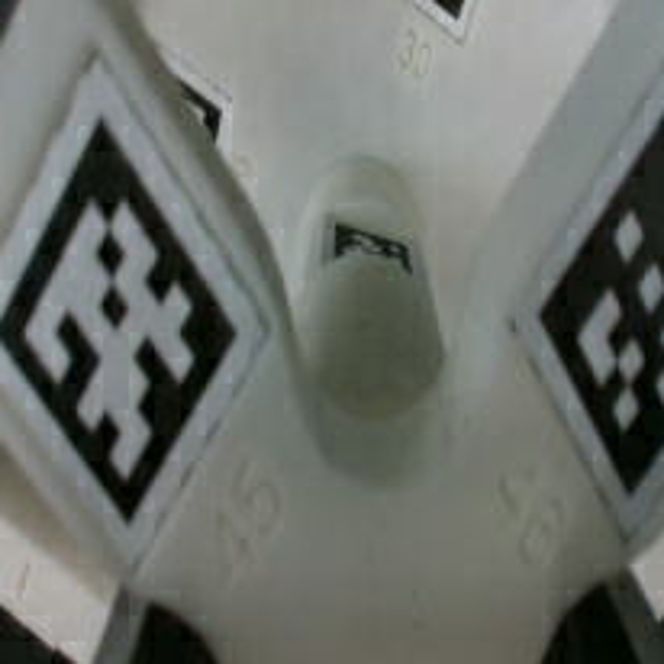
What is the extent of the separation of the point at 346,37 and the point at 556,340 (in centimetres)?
11.4

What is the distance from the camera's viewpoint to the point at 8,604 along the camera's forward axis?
0.184 m

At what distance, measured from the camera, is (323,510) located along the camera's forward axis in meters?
0.067

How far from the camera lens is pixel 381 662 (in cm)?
7.2

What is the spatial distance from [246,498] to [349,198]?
9.2 centimetres

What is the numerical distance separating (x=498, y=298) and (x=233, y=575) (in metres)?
0.039

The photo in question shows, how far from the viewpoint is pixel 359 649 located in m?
0.071

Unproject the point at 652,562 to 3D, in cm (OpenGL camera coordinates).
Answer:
(10.6, -4.3, -16.7)

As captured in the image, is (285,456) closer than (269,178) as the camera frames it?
Yes

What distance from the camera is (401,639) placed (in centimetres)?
7.1

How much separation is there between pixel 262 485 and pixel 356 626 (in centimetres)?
1.8

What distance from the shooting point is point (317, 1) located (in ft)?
0.515

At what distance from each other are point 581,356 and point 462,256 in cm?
11.7

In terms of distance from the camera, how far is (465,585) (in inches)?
2.72

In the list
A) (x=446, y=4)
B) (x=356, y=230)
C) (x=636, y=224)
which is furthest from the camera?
(x=446, y=4)

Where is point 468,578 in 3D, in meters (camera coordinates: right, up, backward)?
(0.019, -0.019, -0.069)

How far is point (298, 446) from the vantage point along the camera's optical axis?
0.064m

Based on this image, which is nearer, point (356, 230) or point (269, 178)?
point (356, 230)

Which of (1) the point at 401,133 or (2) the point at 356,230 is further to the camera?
(1) the point at 401,133

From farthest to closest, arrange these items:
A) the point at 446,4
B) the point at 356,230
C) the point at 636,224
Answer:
the point at 446,4 > the point at 356,230 > the point at 636,224

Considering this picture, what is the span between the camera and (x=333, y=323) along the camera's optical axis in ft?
0.320

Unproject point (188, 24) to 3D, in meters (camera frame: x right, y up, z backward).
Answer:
(-0.045, 0.054, -0.159)

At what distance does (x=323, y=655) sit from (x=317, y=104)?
114 mm
